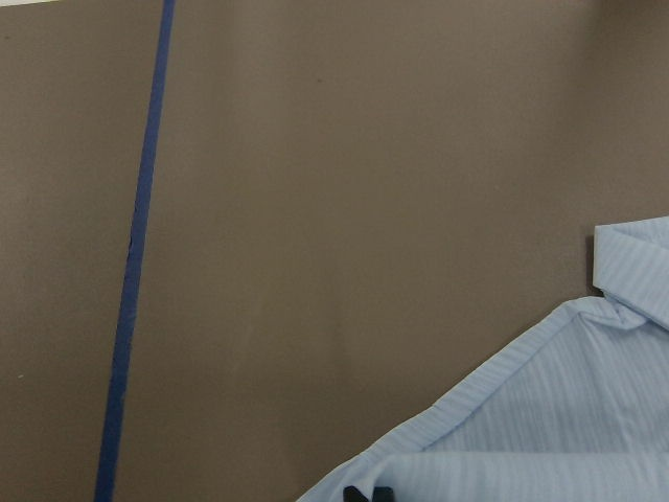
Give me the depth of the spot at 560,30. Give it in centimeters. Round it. Around 36 cm
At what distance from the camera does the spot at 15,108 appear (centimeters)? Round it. Around 36 cm
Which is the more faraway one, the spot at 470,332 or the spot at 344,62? The spot at 344,62
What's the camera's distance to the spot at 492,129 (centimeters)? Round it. Around 32 cm
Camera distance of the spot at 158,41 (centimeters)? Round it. Around 38 cm
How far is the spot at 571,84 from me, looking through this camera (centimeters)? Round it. Around 33 cm
